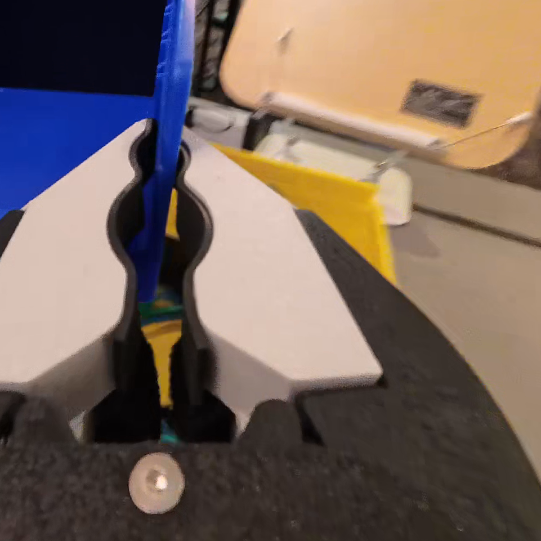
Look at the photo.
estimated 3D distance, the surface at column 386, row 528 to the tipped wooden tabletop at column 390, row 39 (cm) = 57.4
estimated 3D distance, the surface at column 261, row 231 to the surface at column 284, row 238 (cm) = 0.5
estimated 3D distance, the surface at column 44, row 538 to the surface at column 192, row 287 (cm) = 4.0
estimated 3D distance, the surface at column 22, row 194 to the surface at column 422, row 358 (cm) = 17.6
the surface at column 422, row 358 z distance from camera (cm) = 7.8
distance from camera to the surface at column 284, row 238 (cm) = 9.2
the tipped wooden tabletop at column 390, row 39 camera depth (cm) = 53.0
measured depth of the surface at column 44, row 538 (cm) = 4.8
